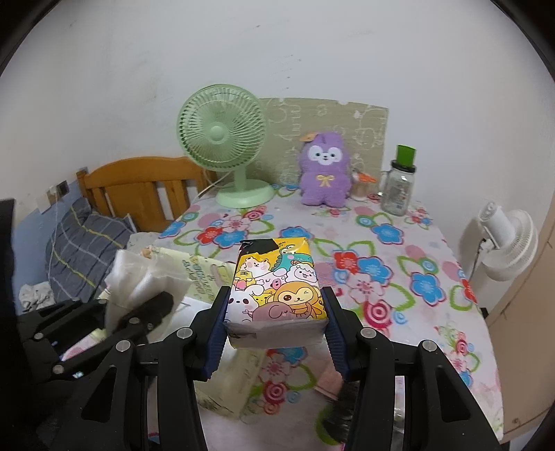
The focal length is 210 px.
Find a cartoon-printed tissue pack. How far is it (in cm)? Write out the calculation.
Location: (274, 303)
Endpoints: (229, 295), (320, 291)
Size in pixels = √((320 - 229)² + (295 - 291)²) = 91 px
Physical size ≈ 4.7 cm
Distance = focal length × physical size / size in pixels = 210 × 4.7 / 91 = 10.8 cm
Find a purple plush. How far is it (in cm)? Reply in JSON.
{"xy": [324, 157], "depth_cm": 52.7}
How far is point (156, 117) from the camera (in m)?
0.616
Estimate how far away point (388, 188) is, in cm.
50.1
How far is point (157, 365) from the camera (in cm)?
6.2
